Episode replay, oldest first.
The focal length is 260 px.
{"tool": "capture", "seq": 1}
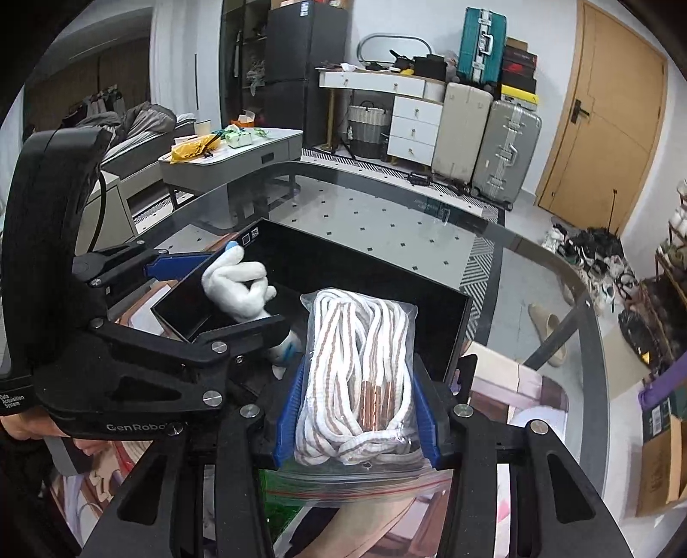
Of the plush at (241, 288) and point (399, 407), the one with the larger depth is the plush at (241, 288).
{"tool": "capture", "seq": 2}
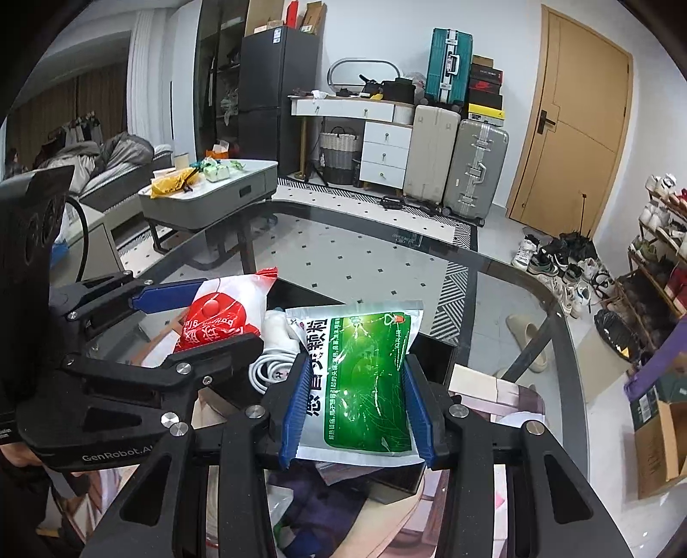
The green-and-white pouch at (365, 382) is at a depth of 0.1 meters.
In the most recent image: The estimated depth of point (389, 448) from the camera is 0.1 meters.
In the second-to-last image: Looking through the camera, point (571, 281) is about 0.3 meters away.
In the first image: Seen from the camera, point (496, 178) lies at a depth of 1.4 meters.
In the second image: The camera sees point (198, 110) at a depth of 1.9 meters.
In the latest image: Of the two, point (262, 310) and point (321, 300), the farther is point (321, 300).
